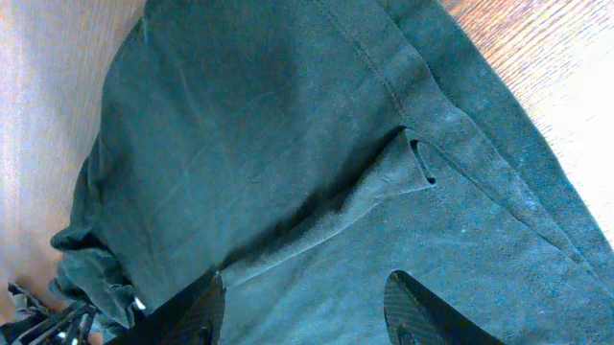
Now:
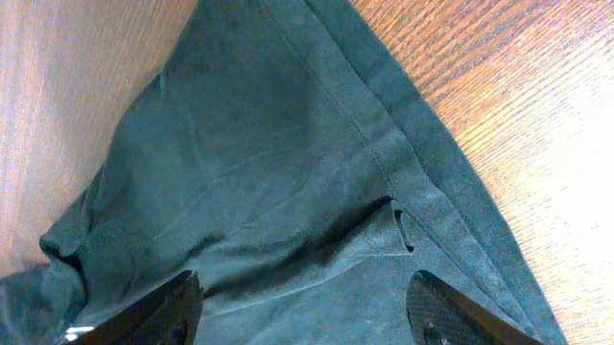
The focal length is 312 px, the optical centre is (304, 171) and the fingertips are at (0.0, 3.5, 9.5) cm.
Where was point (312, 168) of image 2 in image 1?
[316, 105]
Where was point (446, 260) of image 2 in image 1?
[473, 189]
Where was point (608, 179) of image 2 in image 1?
out of view
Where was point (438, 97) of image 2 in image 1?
out of view
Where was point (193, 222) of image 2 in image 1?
[197, 182]
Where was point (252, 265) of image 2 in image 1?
[266, 224]
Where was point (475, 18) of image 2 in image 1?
out of view
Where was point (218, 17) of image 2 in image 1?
out of view
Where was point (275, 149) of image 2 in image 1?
[274, 90]
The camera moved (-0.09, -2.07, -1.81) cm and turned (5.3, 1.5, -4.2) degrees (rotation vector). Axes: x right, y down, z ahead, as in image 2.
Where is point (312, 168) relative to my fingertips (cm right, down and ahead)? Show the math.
Same point in image 1: (316, 105)
Lens distortion: small
Without the rotation = (316, 105) rotated by (-5.3, -1.5, 4.2) degrees = (311, 135)
Shift in y = 135 − 168 = -33 px
Pixels from centre = 135 − 171 = -36 px
Depth = (focal length × move down − pixels from centre × move ahead) / shift = (312 × (-2.07) − (-36) × (-1.81)) / (-33) = (-645.84 − 65.16) / (-33) = -711 / (-33) = 21.5 cm
Right of the camera = (x − centre x) × depth / focal length = (312 − 304) × 21.5 / 312 = 0.6 cm
Down from the camera = (y − centre y) × depth / focal length = (168 − 171) × 21.5 / 312 = -0.2 cm
Offset = (right, down, depth) − fingertips = (0.6, -0.2, 21.5) − (0.0, 3.5, 9.5) = (0.6, -3.7, 12.0) cm
Would the fingertips close on that exact spot? no
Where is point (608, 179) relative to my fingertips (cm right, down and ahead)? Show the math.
Same point in image 1: out of view, so can't triangulate
Depth by eye ≈ 15.0 cm
Right of the camera ≈ 14.8 cm
Down from the camera ≈ 0.4 cm
Offset = (right, down, depth) − fingertips = (14.8, 0.4, 15.0) − (0.0, 3.5, 9.5) = (14.8, -3.1, 5.5) cm
Would the fingertips close on that exact spot? no
